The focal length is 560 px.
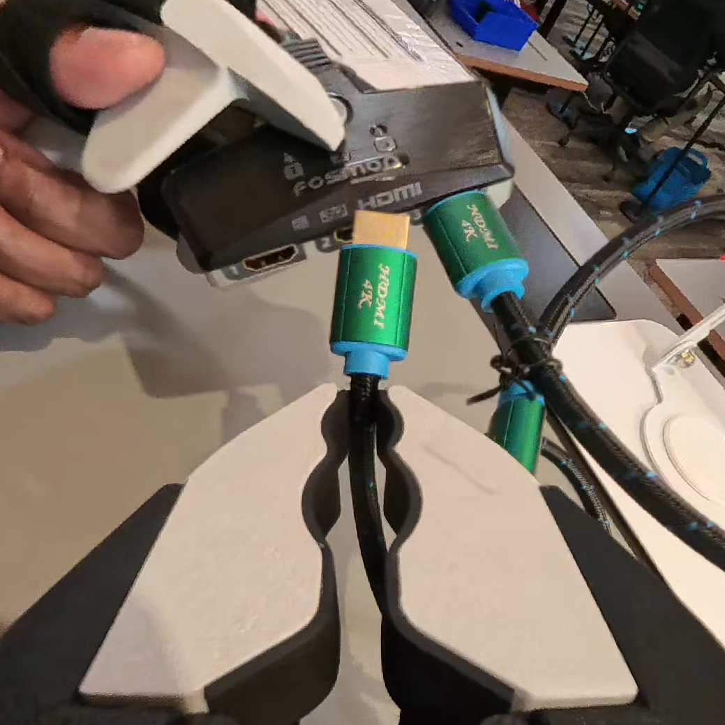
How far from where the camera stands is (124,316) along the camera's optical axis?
0.829 feet

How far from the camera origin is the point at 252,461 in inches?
3.94

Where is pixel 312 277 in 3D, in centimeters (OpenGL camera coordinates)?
(-2.7, 4.4, -31.5)

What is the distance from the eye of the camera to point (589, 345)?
0.367 m

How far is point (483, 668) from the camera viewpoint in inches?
2.44

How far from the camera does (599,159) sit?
405.4 centimetres

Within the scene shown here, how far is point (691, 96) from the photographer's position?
12.212ft

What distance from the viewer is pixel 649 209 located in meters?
3.692

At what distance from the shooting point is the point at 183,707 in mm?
59

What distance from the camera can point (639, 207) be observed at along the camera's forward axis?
12.146ft

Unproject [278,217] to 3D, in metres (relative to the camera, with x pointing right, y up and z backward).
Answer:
(-0.022, 0.037, -0.155)
